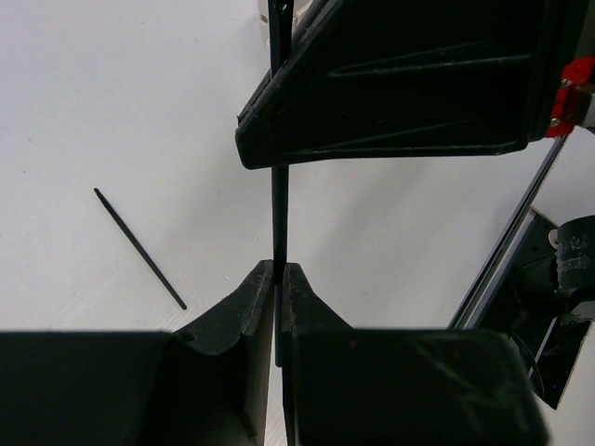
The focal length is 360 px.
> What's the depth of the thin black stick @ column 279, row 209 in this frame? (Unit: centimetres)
13.1
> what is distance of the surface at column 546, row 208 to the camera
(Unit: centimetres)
46.4
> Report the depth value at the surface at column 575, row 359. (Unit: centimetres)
40.1
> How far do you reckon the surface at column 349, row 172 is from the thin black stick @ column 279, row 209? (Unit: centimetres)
32.3
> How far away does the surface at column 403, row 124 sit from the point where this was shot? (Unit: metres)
0.102
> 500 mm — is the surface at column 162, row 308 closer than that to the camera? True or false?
true
